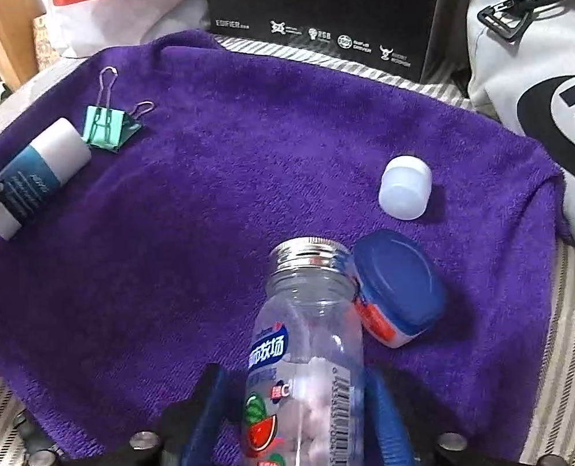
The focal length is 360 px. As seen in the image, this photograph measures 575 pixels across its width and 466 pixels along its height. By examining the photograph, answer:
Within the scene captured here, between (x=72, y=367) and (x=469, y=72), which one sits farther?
(x=469, y=72)

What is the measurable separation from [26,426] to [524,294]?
0.639 ft

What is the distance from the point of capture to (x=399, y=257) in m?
0.107

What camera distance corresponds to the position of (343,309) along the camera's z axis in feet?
0.340

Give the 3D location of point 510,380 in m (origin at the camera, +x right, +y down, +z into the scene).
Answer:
(0.070, 0.044, 0.088)

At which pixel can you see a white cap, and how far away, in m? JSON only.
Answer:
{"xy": [405, 187], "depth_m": 0.146}

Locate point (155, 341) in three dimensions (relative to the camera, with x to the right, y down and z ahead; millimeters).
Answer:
(-54, 43, 131)

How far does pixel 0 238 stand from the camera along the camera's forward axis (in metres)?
0.173

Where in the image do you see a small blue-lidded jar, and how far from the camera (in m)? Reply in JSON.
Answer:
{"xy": [399, 287], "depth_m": 0.103}

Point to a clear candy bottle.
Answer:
[308,328]

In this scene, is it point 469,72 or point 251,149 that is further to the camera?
point 469,72

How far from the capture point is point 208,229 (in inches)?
6.41

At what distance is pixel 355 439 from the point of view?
0.273 ft

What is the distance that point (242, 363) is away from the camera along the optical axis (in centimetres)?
12.5

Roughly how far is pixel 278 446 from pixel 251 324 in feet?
0.196

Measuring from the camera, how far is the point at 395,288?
10.3 cm

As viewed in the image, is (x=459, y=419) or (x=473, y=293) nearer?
(x=459, y=419)

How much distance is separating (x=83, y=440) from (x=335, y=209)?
139mm

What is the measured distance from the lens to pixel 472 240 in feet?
0.482

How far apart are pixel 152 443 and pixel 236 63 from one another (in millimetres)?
206
